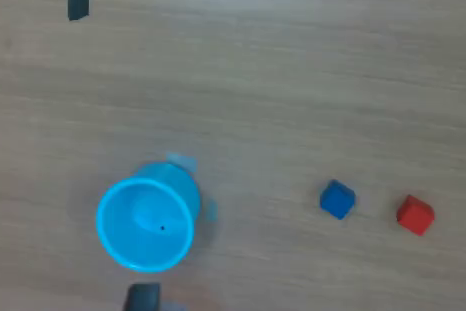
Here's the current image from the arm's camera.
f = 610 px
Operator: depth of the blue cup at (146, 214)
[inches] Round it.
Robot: Maybe 27 inches.
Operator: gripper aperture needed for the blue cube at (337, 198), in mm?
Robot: Around 32 millimetres, I'd say.
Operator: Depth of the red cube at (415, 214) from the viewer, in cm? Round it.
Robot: About 59 centimetres.
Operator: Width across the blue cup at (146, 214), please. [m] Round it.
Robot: Somewhere near 0.11 metres.
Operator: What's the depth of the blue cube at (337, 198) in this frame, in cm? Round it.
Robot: 61 centimetres or so.
